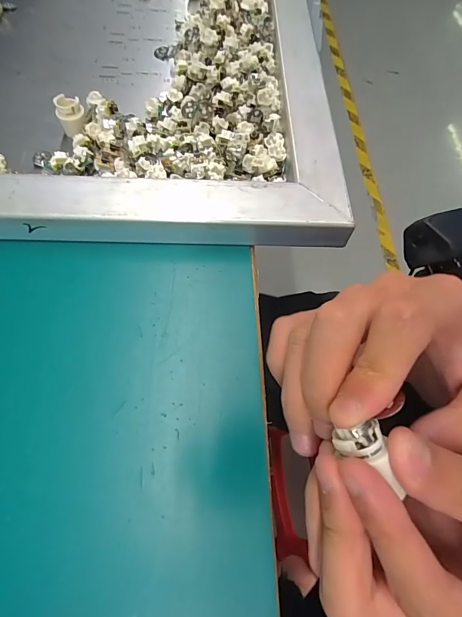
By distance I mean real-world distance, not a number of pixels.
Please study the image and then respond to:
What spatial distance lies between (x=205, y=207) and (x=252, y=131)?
98 millimetres

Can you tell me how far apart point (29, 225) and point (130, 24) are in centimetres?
28.5

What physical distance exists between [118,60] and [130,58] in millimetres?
12

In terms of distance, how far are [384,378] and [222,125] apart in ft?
0.801

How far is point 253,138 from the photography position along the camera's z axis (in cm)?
28.2

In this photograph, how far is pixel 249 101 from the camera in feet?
0.987

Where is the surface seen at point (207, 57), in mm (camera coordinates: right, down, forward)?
(-20, -218, 305)

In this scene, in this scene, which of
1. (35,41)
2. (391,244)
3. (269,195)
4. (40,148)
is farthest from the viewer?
(391,244)

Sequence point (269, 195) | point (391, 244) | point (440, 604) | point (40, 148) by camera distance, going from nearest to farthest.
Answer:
point (440, 604), point (269, 195), point (40, 148), point (391, 244)

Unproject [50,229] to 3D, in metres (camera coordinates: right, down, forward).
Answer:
(-0.120, -0.053, 0.234)

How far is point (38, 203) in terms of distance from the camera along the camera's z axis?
22.7 centimetres

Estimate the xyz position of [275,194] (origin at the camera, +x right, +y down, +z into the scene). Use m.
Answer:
(0.031, -0.078, 0.241)

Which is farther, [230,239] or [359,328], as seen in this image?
[230,239]

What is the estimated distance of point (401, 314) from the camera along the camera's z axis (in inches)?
4.85

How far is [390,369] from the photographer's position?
0.401 feet

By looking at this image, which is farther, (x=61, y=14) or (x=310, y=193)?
(x=61, y=14)

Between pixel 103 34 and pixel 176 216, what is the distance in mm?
276

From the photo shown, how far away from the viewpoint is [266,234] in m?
0.240

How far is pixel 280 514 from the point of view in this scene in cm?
19.3

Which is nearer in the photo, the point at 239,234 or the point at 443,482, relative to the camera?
the point at 443,482

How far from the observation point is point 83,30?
0.359m

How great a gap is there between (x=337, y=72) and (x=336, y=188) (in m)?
1.806

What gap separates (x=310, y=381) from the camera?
0.449 feet
